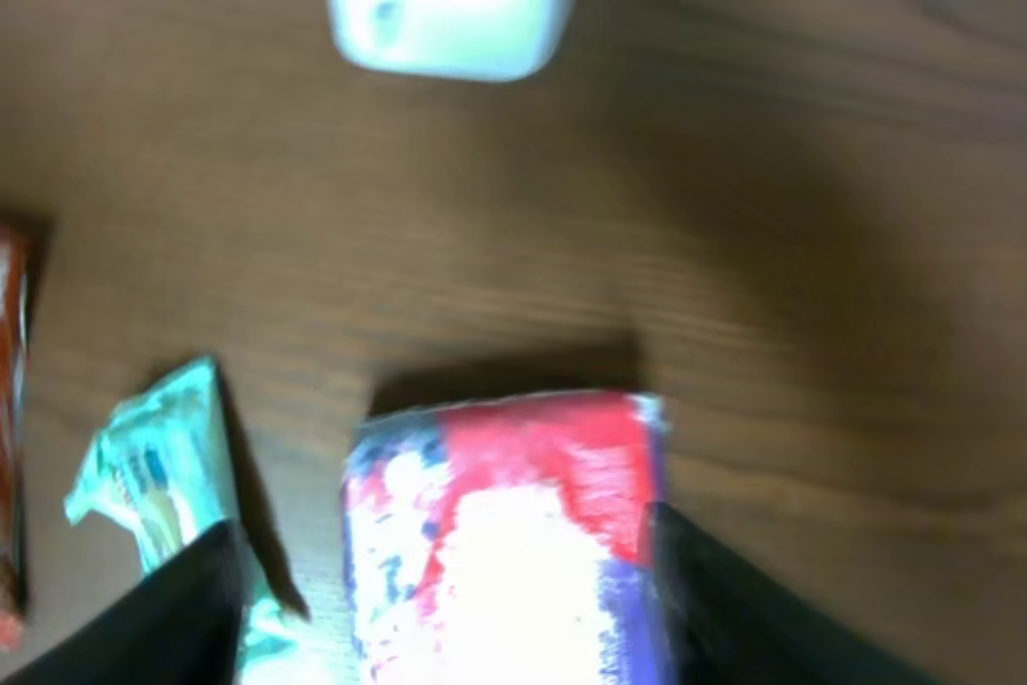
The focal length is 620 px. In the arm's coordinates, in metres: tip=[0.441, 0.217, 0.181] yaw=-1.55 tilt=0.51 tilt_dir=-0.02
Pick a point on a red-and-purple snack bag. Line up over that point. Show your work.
Red-and-purple snack bag: pixel (501, 491)
Where the gripper would land: (424, 468)
Error right in the image ~ 0.028 m
Error up in the image ~ -0.009 m
Image right, in the arm's axes = (cos(yaw), sin(yaw)) = (cos(-1.55), sin(-1.55)) = (0.021, -1.000)
Image up, in the arm's axes = (-sin(yaw), cos(yaw)) = (1.000, 0.021)
Move = error right * image right + error up * image up = 0.028 * (0.021, -1.000) + (-0.009) * (1.000, 0.021) = (-0.008, -0.028) m
Target = tip + move = (0.441, 0.217) + (-0.008, -0.028) = (0.433, 0.189) m
Distance to move = sqrt((-0.008)**2 + (-0.028)**2) = 0.029 m
Lined up before moving (within 0.02 m)? 0.029 >= 0.02, so no
